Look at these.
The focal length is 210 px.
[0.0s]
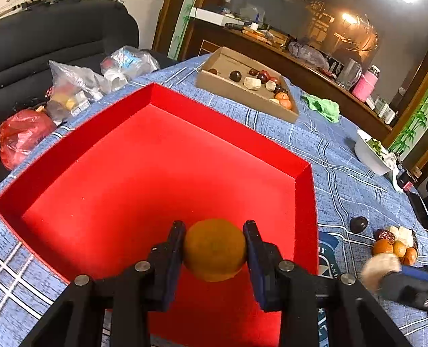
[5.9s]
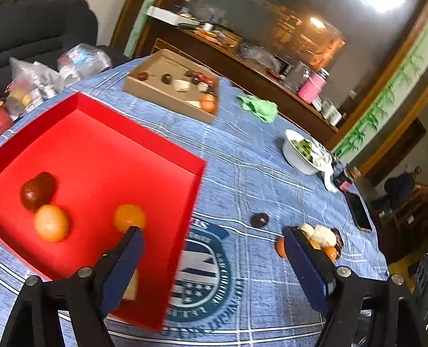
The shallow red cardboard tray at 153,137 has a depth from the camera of 28.8 cm.
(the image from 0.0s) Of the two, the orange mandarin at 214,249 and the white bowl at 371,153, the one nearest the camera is the orange mandarin.
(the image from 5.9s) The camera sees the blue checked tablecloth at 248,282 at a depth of 23.5 cm.
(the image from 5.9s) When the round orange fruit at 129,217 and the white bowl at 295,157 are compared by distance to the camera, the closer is the round orange fruit.
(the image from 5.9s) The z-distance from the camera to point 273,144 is 55.2 cm.
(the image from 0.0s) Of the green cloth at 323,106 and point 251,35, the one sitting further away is point 251,35.
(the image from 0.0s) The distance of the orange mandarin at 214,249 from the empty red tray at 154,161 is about 12.8 cm.
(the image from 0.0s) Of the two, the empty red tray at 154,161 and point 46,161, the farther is the empty red tray at 154,161.
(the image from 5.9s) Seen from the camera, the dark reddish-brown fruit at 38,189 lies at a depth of 14.8 cm.
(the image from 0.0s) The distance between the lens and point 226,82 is 33.7 cm.
